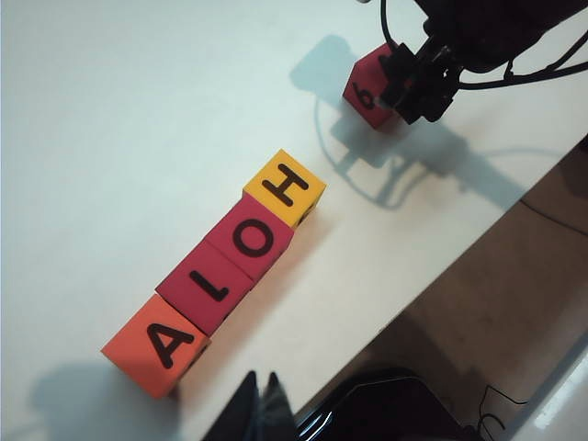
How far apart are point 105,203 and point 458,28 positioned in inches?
12.39

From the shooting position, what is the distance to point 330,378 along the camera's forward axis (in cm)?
34.4

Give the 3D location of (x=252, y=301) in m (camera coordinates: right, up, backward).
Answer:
(-0.043, -0.069, -0.357)

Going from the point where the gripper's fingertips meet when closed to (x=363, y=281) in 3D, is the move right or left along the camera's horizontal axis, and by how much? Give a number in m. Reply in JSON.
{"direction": "right", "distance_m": 0.065}

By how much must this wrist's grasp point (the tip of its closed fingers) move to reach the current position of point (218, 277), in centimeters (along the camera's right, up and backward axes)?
(-5.3, -0.4, -21.4)

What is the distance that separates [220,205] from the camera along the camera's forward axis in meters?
0.38

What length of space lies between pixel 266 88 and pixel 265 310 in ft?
0.74

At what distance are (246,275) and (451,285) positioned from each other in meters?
1.02

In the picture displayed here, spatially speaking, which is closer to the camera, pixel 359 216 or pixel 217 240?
pixel 217 240

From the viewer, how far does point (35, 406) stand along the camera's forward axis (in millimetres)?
308

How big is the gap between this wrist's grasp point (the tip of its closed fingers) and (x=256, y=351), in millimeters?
260

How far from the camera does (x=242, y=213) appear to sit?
328 mm

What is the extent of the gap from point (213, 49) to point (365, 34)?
17.1cm

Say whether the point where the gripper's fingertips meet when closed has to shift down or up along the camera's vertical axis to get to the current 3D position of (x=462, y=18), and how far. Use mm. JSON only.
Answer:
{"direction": "up", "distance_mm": 178}

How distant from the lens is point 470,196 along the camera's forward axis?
16.77 inches

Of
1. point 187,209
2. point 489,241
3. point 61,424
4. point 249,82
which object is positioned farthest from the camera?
point 489,241

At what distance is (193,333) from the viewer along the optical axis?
0.29 meters

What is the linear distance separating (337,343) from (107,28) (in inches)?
15.06

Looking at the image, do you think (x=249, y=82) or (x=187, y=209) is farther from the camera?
(x=249, y=82)

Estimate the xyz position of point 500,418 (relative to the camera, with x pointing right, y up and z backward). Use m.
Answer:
(0.525, -0.521, -1.109)

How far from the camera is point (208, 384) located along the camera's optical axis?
0.33m

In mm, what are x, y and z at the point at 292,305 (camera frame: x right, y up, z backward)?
(-8, -73, -361)

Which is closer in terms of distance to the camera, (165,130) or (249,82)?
(165,130)

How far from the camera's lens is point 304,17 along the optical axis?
0.47 m

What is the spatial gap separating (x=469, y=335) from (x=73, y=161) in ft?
3.62

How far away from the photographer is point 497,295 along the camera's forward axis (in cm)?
121.8

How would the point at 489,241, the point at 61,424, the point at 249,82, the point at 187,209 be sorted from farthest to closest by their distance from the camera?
1. the point at 489,241
2. the point at 249,82
3. the point at 187,209
4. the point at 61,424
